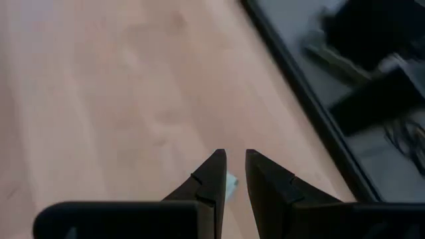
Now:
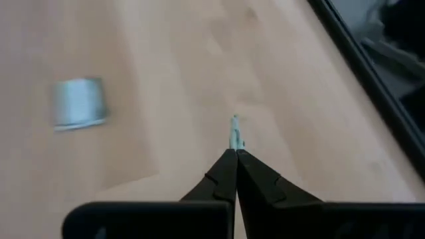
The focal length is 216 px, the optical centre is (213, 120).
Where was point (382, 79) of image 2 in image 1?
[313, 89]
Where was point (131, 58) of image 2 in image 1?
[12, 71]
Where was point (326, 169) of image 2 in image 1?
hidden
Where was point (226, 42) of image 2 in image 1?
[147, 51]
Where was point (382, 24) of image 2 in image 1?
[323, 33]
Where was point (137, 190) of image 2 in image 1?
out of view
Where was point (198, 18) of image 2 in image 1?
[113, 22]
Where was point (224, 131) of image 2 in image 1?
[136, 159]
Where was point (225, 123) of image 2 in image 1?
[139, 149]
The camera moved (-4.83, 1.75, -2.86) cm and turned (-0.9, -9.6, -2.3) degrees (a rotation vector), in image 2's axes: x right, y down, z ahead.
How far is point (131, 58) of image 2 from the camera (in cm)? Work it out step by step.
In image 1: (12, 71)
Lens distortion: small
With the camera's turn undone = (12, 71) rotated by (0.9, 9.6, 2.3) degrees = (72, 67)
Shift in x = 72 - 131 = -59 px
Pixels from centre = 72 - 213 = -141 px
Depth = (focal length · move right - pixels from centre · move ahead) / shift = (216 · (-4.83) - (-141) · (-2.86)) / (-59) = (-1043.28 - 403.26) / (-59) = -1446.54 / (-59) = 24.5 cm
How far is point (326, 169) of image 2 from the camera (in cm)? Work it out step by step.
In image 1: hidden, so can't triangulate
Estimated depth ≈ 23.9 cm
